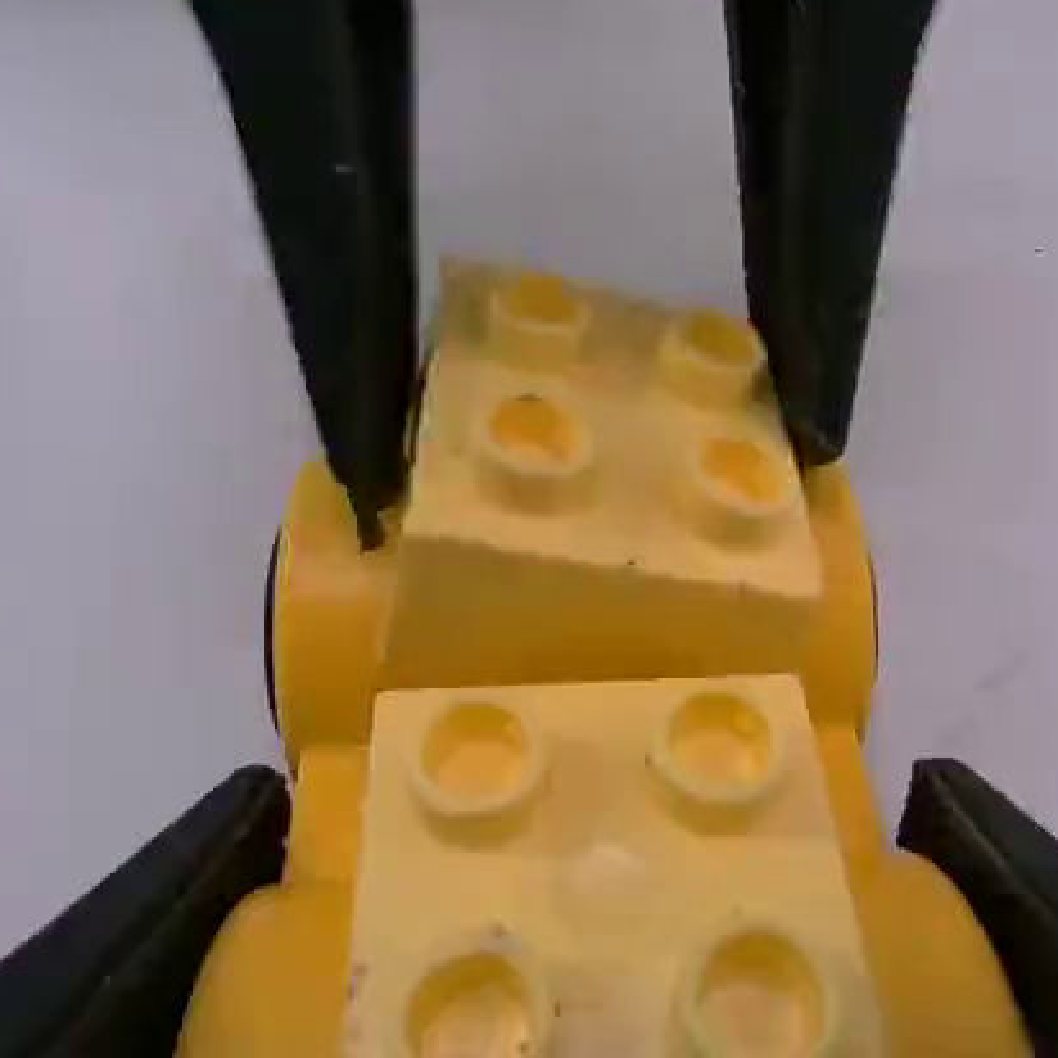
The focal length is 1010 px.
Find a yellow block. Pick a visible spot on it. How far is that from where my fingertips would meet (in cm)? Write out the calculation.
Where the fingertips would meet: at (613, 823), depth ≈ 9.5 cm
Yellow block: at (599, 871), depth ≈ 6.8 cm
Forward = object depth - fingertip depth = 6.8 - 9.5 = -2.7 cm
Right of the fingertips ≈ -0.1 cm
Down from the fingertips ≈ -0.7 cm
Distance = √(forward² + right² + down²) = √((-2.7)² + (-0.1)² + (-0.7)²) = 2.8 cm
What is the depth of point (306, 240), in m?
0.081
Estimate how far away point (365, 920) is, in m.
0.064
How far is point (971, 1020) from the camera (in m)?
0.061
